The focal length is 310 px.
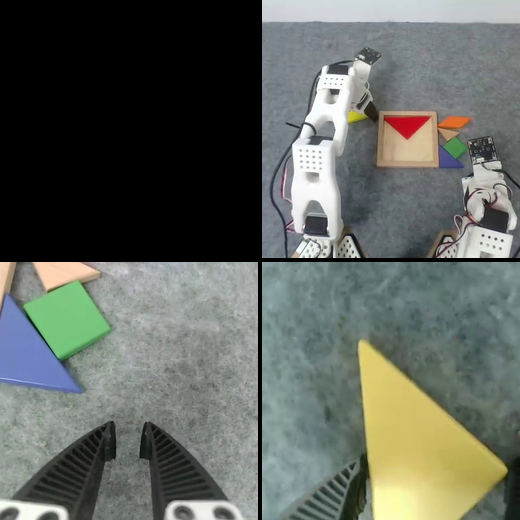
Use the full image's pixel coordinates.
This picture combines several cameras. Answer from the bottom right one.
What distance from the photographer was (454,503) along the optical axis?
0.364 ft

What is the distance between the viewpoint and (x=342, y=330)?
0.12 m

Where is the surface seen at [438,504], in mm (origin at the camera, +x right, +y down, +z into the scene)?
(17, 42, 112)

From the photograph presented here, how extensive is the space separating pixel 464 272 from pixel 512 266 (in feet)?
0.05

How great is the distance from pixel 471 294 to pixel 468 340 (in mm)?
16

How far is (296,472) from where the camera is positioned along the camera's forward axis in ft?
0.43

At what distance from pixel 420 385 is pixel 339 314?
41 mm

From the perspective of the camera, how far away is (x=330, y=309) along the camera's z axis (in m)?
0.12

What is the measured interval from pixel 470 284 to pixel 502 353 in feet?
0.09

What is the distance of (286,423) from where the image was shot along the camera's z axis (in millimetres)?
128

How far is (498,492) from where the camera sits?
0.402 feet

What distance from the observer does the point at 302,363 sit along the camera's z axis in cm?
12.2

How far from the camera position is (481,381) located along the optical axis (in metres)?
0.12

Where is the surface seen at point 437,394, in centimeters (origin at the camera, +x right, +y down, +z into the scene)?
(1.8, 0.1, 12.2)
